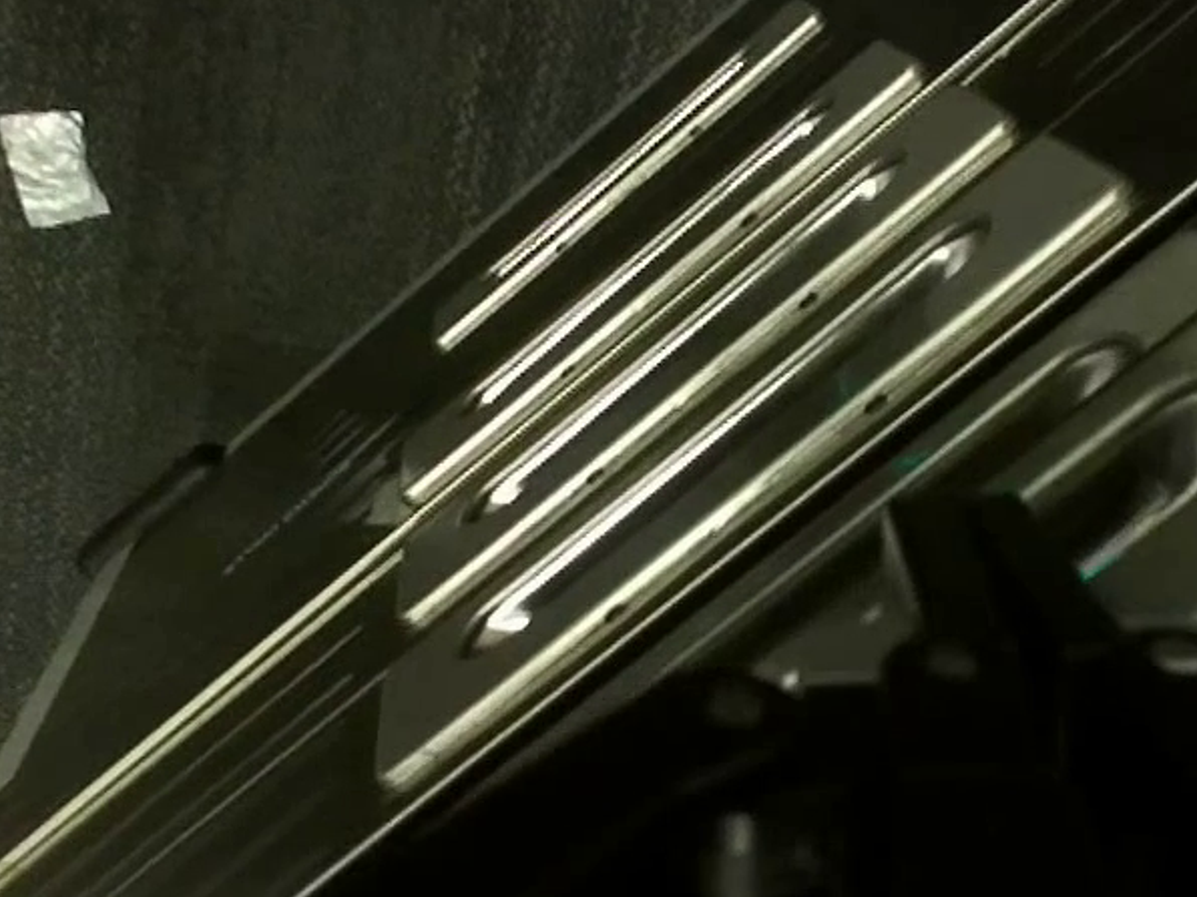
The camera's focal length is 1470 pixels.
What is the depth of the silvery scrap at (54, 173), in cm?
88.4
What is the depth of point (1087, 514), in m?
0.211
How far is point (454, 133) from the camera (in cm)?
97.4
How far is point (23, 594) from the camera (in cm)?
107.4
